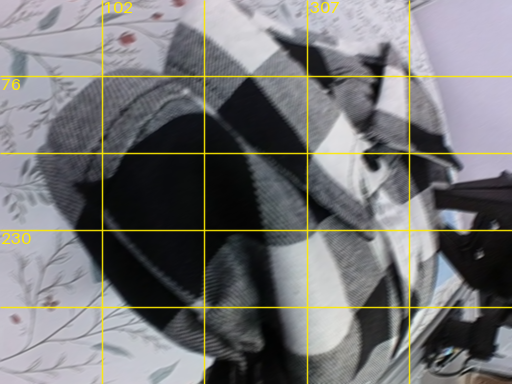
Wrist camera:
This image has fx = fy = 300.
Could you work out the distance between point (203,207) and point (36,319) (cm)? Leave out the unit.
20

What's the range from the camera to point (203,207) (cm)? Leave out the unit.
7

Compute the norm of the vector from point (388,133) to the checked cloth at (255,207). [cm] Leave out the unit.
10

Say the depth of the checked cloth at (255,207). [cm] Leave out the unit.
7

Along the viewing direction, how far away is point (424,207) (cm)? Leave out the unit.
14

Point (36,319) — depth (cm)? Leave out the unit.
17

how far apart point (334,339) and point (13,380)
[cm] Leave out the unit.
24

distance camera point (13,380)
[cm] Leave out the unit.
15

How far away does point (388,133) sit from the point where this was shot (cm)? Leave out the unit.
14

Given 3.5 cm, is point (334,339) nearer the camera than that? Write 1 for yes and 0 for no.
0

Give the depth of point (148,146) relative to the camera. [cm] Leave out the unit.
6

